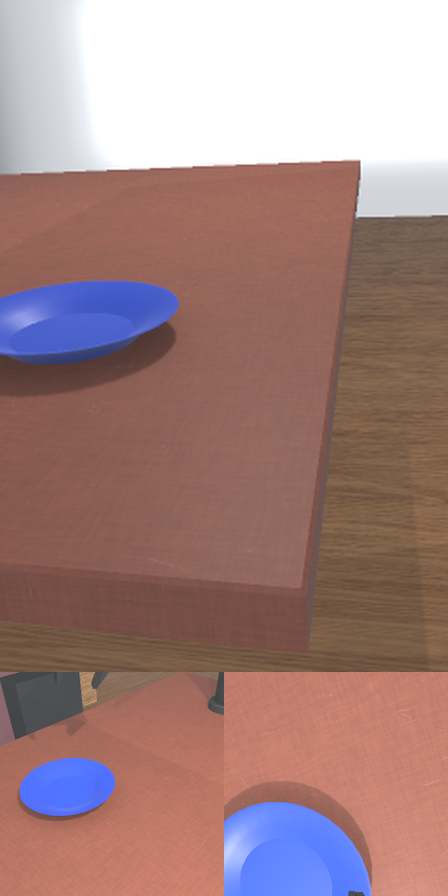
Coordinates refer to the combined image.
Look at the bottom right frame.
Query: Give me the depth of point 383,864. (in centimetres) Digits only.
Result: 27.7
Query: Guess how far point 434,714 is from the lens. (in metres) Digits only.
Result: 0.267
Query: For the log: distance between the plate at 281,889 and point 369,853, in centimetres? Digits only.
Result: 8.6
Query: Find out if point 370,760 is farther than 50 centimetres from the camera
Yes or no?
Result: no
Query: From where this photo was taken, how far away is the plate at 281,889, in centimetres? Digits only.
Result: 28.8
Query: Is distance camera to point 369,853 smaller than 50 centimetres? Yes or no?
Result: yes
